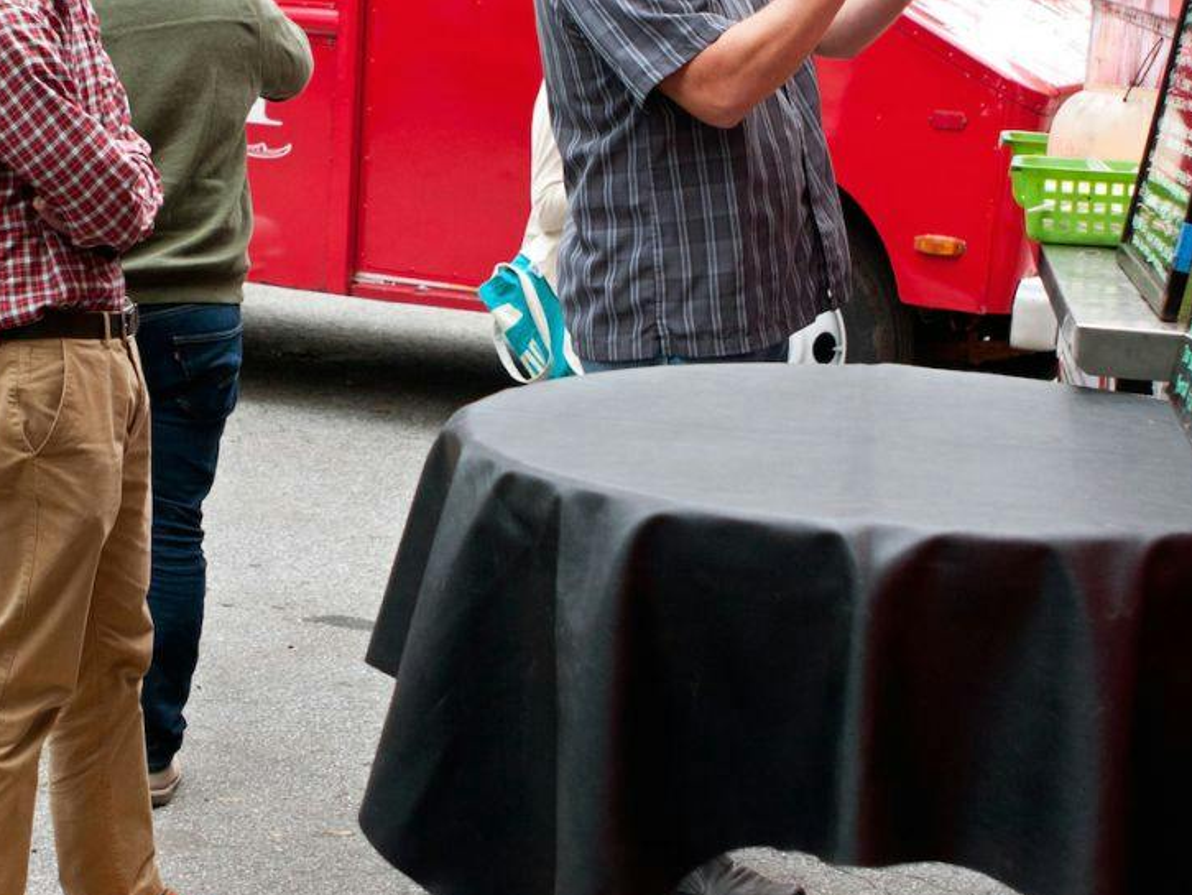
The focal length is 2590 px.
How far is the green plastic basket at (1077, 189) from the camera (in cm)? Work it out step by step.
Edges: (1008, 174), (1136, 174)
True size ≈ 19.6 cm
Size in the image = 1136 - 1008 = 128 px
Depth = focal length * true size / size in the image = 2590 * 19.6 / 128 = 396.6 cm
